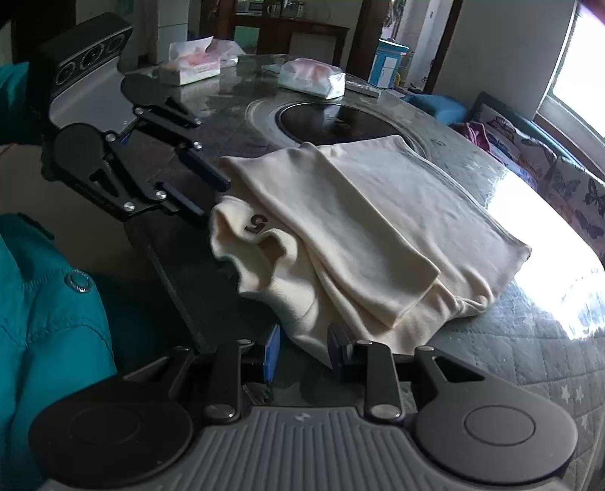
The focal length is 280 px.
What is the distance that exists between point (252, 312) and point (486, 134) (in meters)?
1.810

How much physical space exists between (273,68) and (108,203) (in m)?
0.616

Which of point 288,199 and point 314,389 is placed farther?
point 288,199

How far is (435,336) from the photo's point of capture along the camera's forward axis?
0.655 feet

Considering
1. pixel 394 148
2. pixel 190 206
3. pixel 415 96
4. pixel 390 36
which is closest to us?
pixel 190 206

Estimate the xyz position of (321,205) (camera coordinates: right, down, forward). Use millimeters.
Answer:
(15, -50, 243)

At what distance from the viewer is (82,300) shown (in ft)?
0.568

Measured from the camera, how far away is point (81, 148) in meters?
0.130

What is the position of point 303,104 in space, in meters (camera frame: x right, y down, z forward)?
(-0.002, -0.296, 0.466)

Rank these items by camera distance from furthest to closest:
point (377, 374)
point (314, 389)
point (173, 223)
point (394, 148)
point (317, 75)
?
1. point (317, 75)
2. point (394, 148)
3. point (173, 223)
4. point (314, 389)
5. point (377, 374)

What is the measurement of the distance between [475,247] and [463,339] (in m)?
0.124

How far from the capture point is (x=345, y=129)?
16.58 inches

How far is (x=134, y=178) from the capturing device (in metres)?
0.157

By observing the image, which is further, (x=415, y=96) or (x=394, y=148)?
(x=415, y=96)

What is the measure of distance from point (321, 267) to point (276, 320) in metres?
0.045

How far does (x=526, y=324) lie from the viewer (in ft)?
0.730

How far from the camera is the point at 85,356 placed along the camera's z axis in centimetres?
14.7

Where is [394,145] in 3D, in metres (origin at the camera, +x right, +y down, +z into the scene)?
(0.144, -0.186, 0.399)

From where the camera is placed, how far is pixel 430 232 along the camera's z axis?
0.275 m

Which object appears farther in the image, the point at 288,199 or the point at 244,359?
the point at 288,199

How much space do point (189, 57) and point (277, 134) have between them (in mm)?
349

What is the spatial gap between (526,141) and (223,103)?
1.757m

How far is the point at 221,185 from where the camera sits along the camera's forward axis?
216mm
